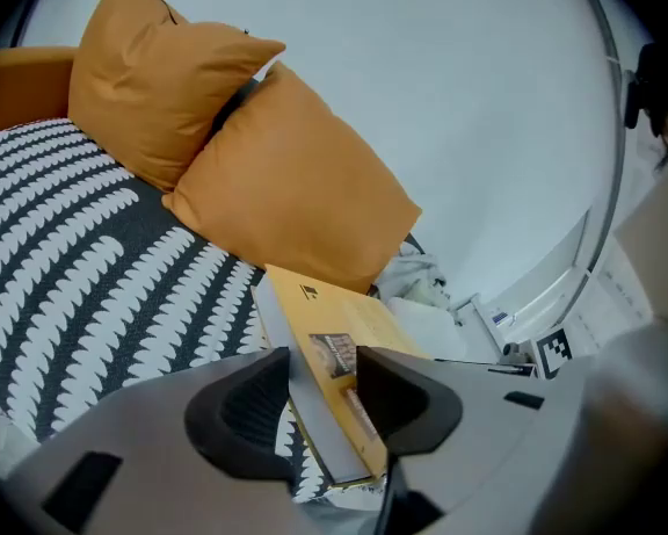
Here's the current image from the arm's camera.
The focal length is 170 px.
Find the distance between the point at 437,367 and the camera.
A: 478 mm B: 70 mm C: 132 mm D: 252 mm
B
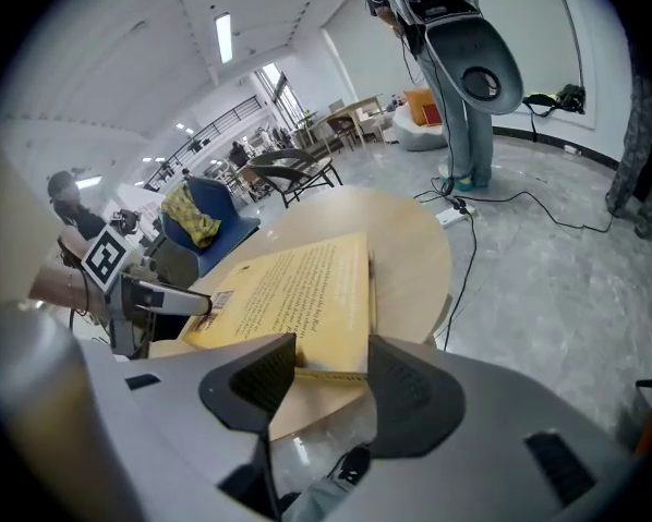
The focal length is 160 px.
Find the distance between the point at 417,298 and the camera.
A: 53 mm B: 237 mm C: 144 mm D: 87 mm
C
